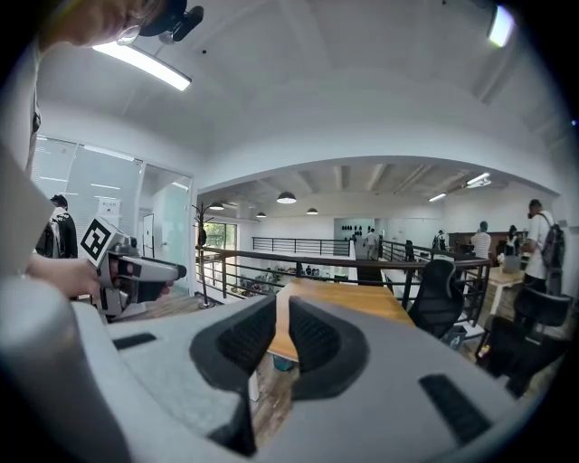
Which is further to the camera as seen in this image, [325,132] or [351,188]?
[351,188]

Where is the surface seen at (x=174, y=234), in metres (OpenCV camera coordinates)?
(-2.196, 0.102, 2.282)

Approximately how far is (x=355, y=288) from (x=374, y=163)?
1.47 m

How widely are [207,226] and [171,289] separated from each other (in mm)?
4023

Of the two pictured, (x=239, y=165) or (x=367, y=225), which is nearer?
(x=239, y=165)

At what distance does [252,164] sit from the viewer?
190.6cm

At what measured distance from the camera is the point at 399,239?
18.075 ft

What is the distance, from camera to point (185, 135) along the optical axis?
1939 millimetres

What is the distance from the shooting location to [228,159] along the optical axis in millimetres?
2126

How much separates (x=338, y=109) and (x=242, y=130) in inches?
62.64

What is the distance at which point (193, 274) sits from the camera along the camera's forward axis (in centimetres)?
224.4

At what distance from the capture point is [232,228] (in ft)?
23.28

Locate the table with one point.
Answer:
[348, 297]

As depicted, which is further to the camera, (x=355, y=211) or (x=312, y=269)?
(x=312, y=269)

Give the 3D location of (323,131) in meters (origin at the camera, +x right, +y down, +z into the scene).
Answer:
(0.511, -1.289, 1.530)

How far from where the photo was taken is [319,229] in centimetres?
685.0

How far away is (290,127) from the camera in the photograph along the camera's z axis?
1707 mm

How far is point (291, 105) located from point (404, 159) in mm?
1793
